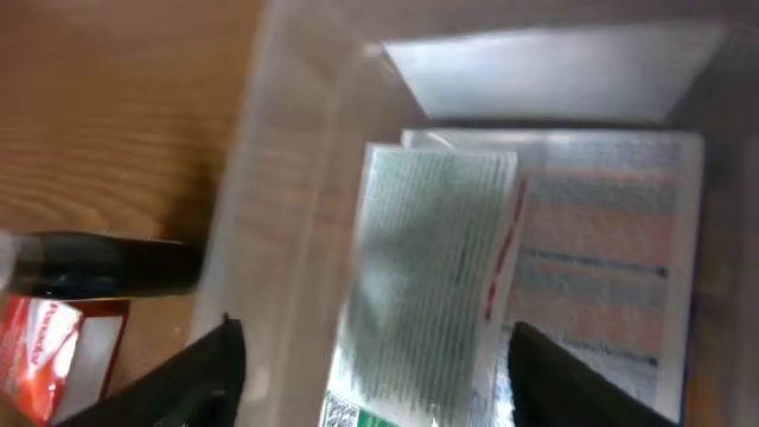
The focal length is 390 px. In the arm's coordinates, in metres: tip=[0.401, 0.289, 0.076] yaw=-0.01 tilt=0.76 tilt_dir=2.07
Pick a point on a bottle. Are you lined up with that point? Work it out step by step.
Bottle: at (67, 266)
Going straight down, the gripper lands at: (411, 342)
Error right in the image ≈ -0.158 m
Error up in the image ≈ 0.025 m
Image right, in the arm's axes = (cos(yaw), sin(yaw)) = (cos(-0.01), sin(-0.01)) = (1.000, -0.010)
Image up, in the arm's axes = (-sin(yaw), cos(yaw)) = (0.010, 1.000)
Move = error right · image right + error up · image up = -0.158 · (1.000, -0.010) + 0.025 · (0.010, 1.000) = (-0.158, 0.027) m
New position = tip + move = (0.401, 0.289) + (-0.158, 0.027) = (0.243, 0.316) m
Distance to move = √((-0.158)² + 0.027²) = 0.160 m
Lined up (within 0.02 m)? 0.160 ≥ 0.02, so no
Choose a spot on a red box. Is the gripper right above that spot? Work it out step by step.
Red box: at (62, 336)
Going straight down, the gripper lands at: (411, 342)
Error right in the image ≈ -0.230 m
Error up in the image ≈ -0.012 m
Image right, in the arm's axes = (cos(yaw), sin(yaw)) = (cos(-0.01), sin(-0.01)) = (1.000, -0.010)
Image up, in the arm's axes = (-sin(yaw), cos(yaw)) = (0.010, 1.000)
Move = error right · image right + error up · image up = -0.230 · (1.000, -0.010) + (-0.012) · (0.010, 1.000) = (-0.230, -0.010) m
New position = tip + move = (0.401, 0.289) + (-0.230, -0.010) = (0.171, 0.279) m
Distance to move = √((-0.230)² + (-0.010)²) = 0.230 m
Lined up (within 0.02 m)? 0.230 ≥ 0.02, so no
